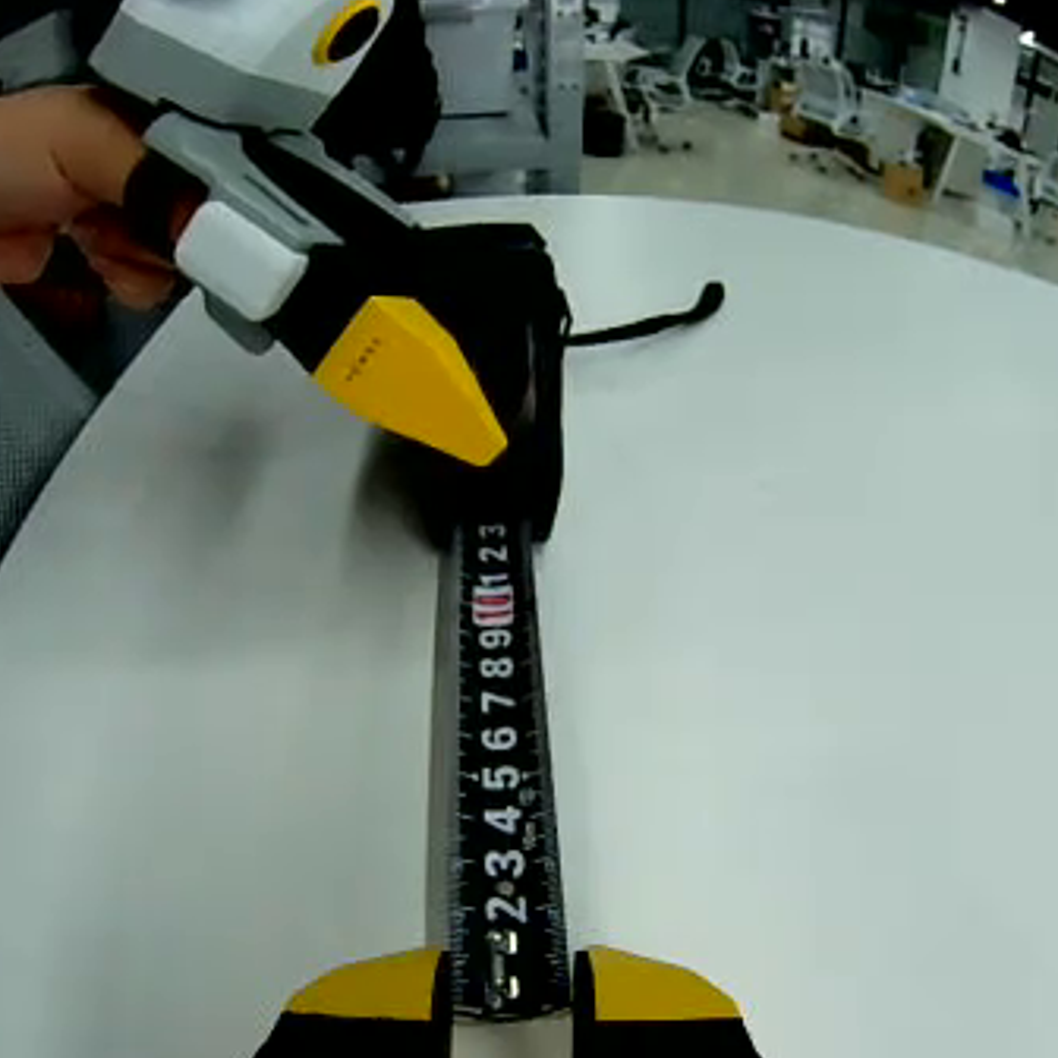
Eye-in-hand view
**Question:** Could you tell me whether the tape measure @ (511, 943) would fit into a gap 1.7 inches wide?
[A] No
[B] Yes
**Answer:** B

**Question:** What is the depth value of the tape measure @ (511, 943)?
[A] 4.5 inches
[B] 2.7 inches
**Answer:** A

